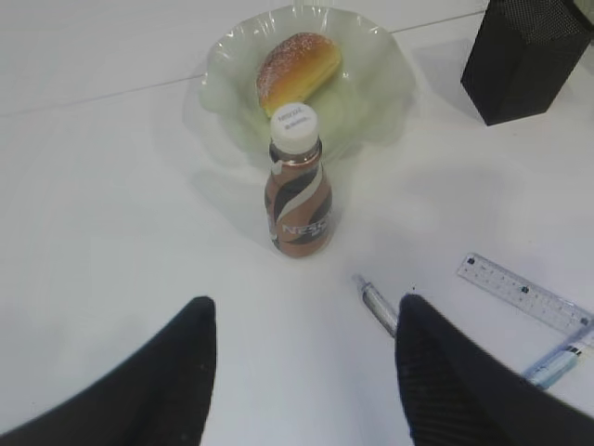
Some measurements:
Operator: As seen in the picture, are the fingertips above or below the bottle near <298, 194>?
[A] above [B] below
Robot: B
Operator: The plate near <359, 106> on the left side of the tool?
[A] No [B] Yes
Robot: A
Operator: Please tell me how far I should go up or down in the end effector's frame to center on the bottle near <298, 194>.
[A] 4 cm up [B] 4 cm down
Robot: B
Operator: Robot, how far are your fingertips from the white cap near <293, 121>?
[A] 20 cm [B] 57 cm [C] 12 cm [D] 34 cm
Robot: A
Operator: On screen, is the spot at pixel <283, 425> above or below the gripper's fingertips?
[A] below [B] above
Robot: A
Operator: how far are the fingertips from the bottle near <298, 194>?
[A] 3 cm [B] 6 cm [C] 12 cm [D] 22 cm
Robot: D
